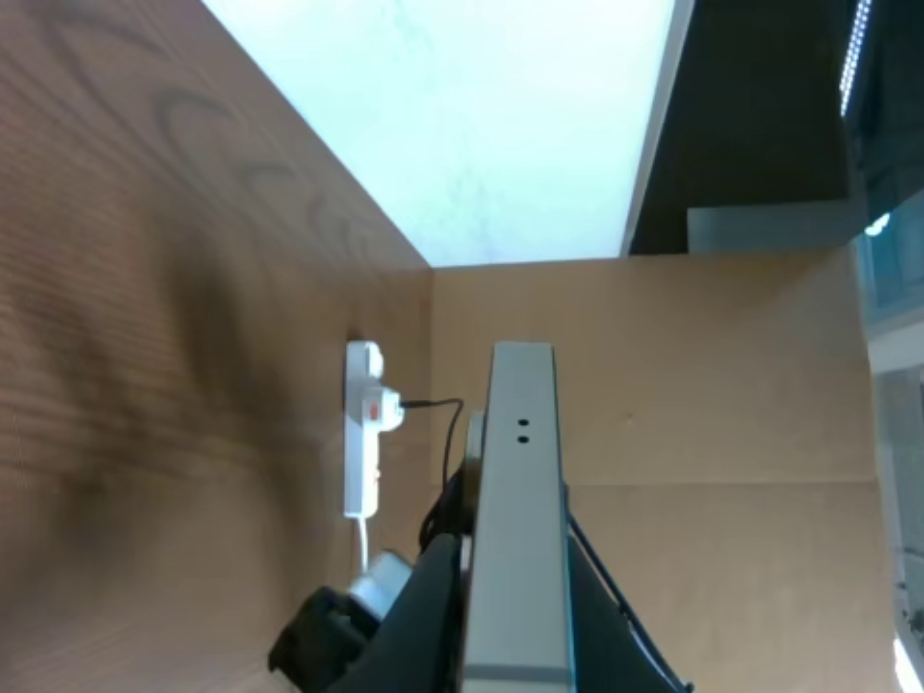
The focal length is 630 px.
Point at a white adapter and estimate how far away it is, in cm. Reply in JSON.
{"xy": [374, 403], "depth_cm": 71.4}
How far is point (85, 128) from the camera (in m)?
0.347
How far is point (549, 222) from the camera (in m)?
0.986
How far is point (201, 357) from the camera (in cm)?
45.3
